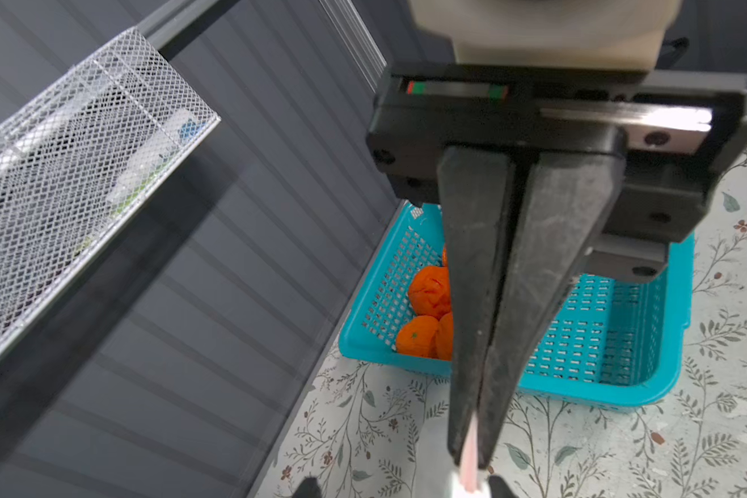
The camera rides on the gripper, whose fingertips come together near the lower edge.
Hey, is the teal basket at (608, 354) within 19 cm of your fingertips right now? No.
how far is the orange at (430, 290) away from the gripper tips 40.7 cm.
